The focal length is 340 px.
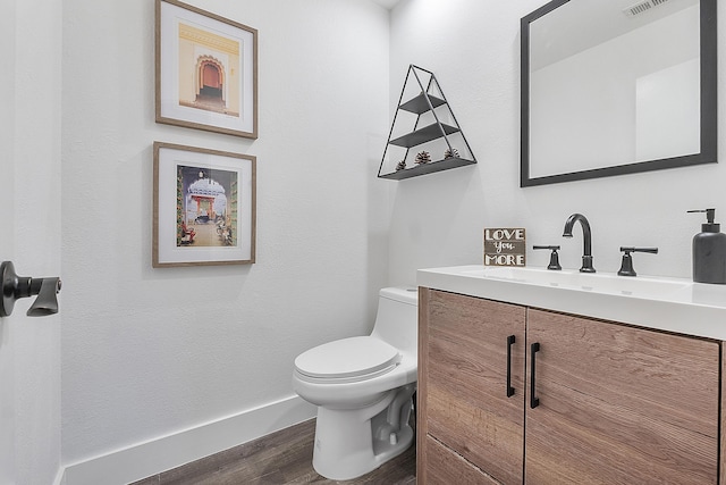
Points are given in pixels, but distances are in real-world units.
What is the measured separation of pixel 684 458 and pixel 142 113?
2003mm

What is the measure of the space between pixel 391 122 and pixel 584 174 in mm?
1248

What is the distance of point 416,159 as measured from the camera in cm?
188

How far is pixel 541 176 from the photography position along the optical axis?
1.42 m

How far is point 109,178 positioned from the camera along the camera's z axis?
141 cm

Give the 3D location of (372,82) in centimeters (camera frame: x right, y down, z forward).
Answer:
(6, -101, 216)

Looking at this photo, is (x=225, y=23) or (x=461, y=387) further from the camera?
(x=225, y=23)

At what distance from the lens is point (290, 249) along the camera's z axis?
73.4 inches

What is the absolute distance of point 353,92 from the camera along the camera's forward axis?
2.07m

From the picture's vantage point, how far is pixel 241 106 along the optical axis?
169 centimetres

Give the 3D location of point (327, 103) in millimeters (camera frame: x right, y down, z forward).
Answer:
(-207, -800, 1975)

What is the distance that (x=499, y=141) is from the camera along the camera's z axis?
1.58 m

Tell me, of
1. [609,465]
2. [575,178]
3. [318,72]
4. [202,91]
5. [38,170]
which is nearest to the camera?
[609,465]

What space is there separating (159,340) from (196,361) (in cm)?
20

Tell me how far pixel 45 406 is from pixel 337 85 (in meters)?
1.93

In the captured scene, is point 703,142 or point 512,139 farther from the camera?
point 512,139

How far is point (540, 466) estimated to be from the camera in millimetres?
875

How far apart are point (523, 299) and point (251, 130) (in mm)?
1461

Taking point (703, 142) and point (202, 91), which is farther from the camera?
point (202, 91)

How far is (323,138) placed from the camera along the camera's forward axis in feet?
6.45

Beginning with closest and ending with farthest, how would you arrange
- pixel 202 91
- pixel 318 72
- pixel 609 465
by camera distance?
pixel 609 465 < pixel 202 91 < pixel 318 72

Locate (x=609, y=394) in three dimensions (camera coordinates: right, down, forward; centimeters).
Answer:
(54, 33, 75)

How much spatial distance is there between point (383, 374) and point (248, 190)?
1083 mm
